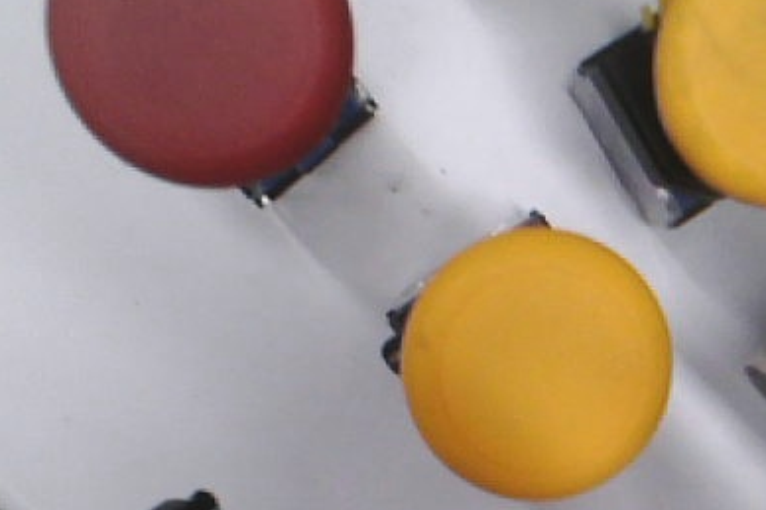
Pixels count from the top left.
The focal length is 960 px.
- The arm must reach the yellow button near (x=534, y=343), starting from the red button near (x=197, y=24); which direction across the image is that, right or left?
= right
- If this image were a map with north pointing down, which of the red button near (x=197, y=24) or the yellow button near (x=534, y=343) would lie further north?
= the yellow button
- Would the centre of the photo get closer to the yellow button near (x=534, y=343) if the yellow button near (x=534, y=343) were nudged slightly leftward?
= yes
